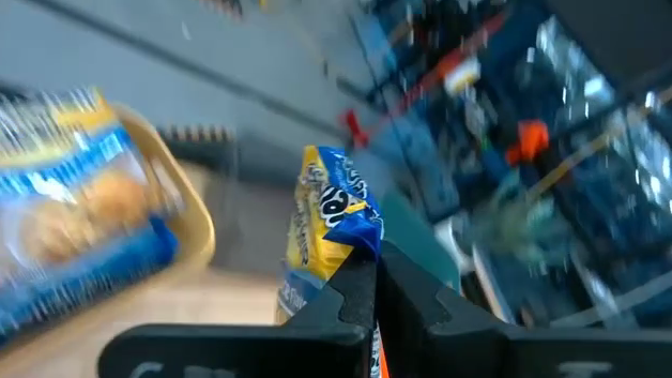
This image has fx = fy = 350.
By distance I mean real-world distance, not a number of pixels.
Quick check: how far is the point at [631, 14] from the point at [330, 65]?
2.4 meters

Quick check: how far is the point at [616, 75] from the point at [468, 80]?
1.5 meters

Quick check: how far is the point at [88, 133] from the point at [645, 95]?
3.6 meters

Which is nearer in depth, the point at [95, 33] or the point at [645, 95]?
The point at [95, 33]

Find which of the point at [88, 133] and the point at [616, 75] lies farther from the camera.
The point at [616, 75]

The point at [330, 65] is it farther from camera than the point at [468, 80]? True or false?
True

